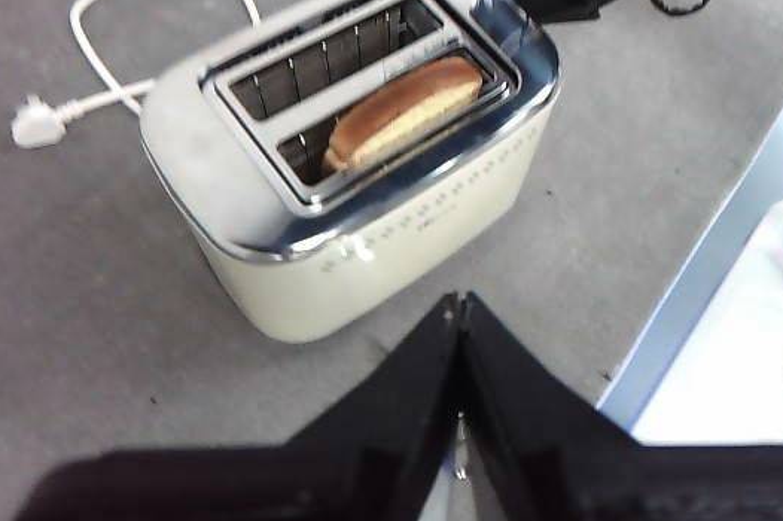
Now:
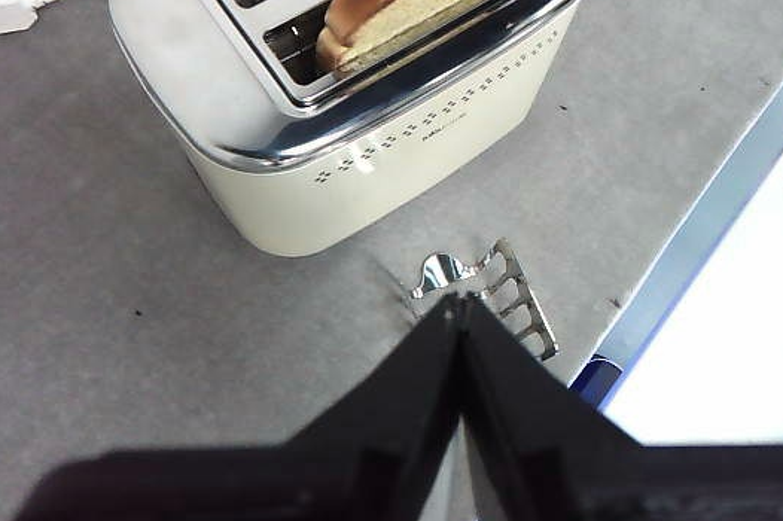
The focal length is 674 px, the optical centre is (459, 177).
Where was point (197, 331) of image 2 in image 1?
[209, 418]
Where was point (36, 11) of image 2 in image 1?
[65, 125]
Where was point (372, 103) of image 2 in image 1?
[372, 199]
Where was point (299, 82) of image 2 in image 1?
[307, 183]
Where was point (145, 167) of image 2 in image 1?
[162, 263]
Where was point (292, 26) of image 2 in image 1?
[300, 134]
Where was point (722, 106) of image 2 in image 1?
[696, 187]
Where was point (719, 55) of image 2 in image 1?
[690, 140]
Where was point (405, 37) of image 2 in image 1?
[400, 143]
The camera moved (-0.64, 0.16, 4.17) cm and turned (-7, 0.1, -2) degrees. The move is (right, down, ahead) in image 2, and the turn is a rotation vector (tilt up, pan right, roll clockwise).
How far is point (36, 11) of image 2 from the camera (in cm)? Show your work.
Match in image 1: (65, 125)
Lens distortion: small
Without the rotation = (65, 125) rotated by (7, -0.1, 2) degrees = (60, 27)
Parallax in x = 60 - 36 = 24 px
Pixels from centre = 60 - 459 = -399 px
Depth = (focal length × move right - pixels from centre × move ahead) / parallax = (674 × (-0.64) - (-399) × 4.17) / 24 = (-431.36 - (-1663.83)) / 24 = 1232.47 / 24 = 51.4 cm
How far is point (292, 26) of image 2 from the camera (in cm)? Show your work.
Match in image 1: (300, 134)
Lens distortion: small
Without the rotation = (300, 134) rotated by (7, -0.1, 2) degrees = (299, 45)
Parallax in y = 45 - 26 = 19 px
Pixels from centre = 45 - 177 = -132 px
Depth = (focal length × move down - pixels from centre × move ahead) / parallax = (674 × 0.16 - (-132) × 4.17) / 19 = (107.84 - (-550.44)) / 19 = 658.28 / 19 = 34.6 cm
